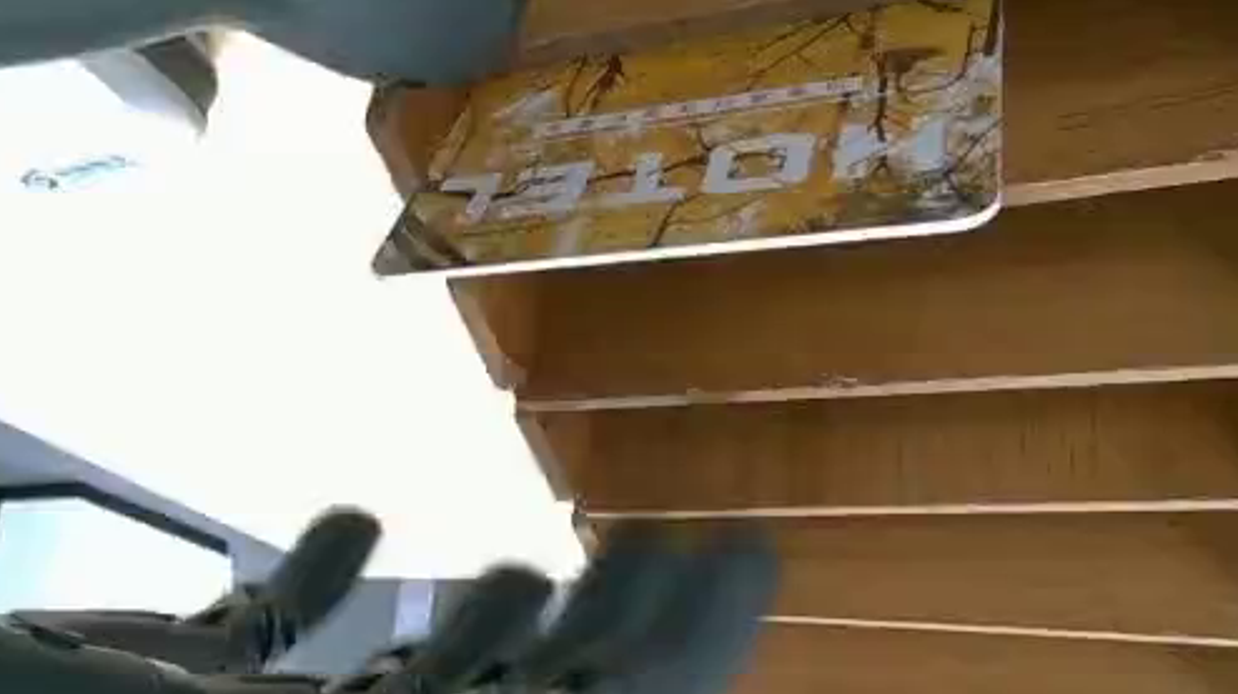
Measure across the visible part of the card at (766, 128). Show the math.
Actual span ≈ 5.5 cm
Edges: (430, 159), (1001, 107)
Span in the image = √((1001 - 430)² + (159 - 107)²) = 573 px
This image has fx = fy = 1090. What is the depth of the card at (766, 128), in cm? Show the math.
Depth = focal length · actual span / span in the image = 1090 · 5.5 / 573 = 10.5 cm
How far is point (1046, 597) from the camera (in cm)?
16.5
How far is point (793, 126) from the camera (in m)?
0.096
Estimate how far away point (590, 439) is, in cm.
18.2
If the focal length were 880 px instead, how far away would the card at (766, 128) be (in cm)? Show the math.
Depth = focal length · actual span / span in the image = 880 · 5.5 / 573 = 8.4 cm
